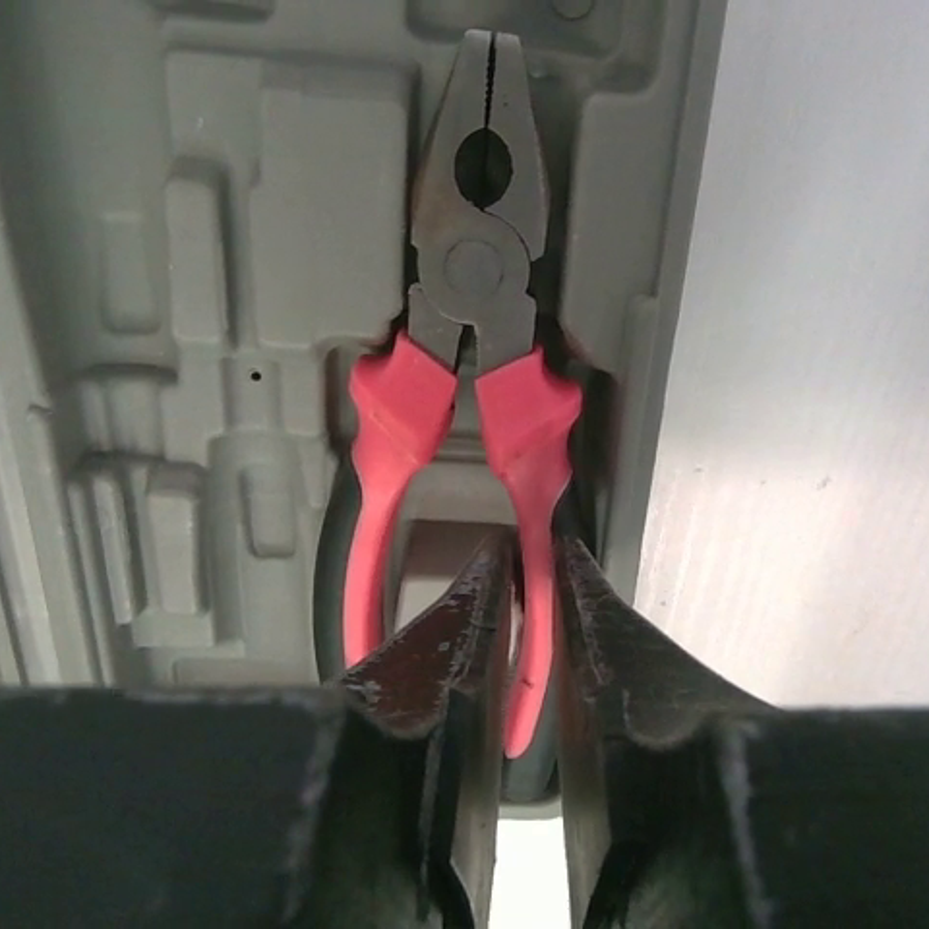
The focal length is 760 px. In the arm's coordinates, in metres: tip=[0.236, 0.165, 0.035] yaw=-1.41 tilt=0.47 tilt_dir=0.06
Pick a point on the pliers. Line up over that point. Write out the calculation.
Pliers: at (482, 192)
Going straight down, the gripper lands at: (528, 549)
Offset right in the picture ≈ -0.009 m
Offset up in the picture ≈ 0.066 m
Picture right, in the arm's axes = (cos(yaw), sin(yaw)) = (cos(-1.41), sin(-1.41)) = (0.160, -0.987)
Picture up, in the arm's axes = (-sin(yaw), cos(yaw)) = (0.987, 0.160)
Move = offset right * picture right + offset up * picture up = -0.009 * (0.160, -0.987) + 0.066 * (0.987, 0.160) = (0.064, 0.019) m
Target = tip + move = (0.236, 0.165) + (0.064, 0.019) = (0.300, 0.184) m
Distance to move = sqrt(0.064^2 + 0.019^2) = 0.067 m
Lined up before the move (within 0.02 m)? 0.067 >= 0.02, so no
